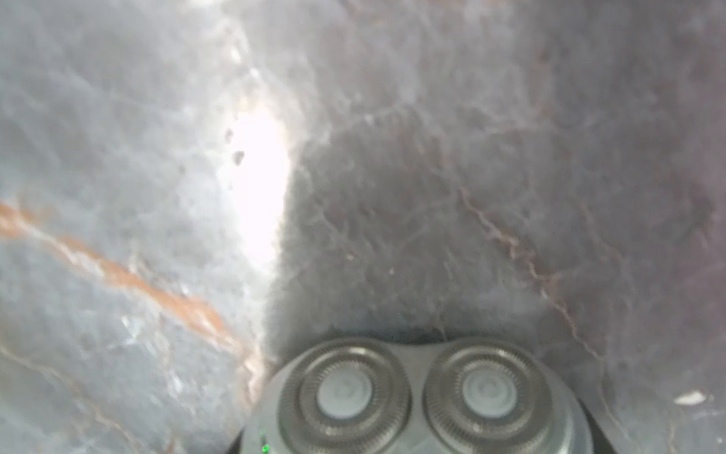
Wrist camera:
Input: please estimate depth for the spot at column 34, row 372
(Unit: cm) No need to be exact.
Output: I'd say 10 centimetres.
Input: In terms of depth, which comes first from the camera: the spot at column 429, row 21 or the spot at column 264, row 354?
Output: The spot at column 429, row 21 is closer to the camera.
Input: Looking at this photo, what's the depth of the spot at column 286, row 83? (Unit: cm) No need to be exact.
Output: 6 centimetres from the camera.
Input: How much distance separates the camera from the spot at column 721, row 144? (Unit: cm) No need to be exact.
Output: Around 6 centimetres.
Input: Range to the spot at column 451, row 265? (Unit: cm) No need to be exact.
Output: I'd estimate 8 centimetres.
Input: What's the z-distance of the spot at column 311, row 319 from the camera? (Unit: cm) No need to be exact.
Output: About 9 centimetres from the camera.
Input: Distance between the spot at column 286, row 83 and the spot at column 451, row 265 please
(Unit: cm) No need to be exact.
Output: It's about 4 centimetres.
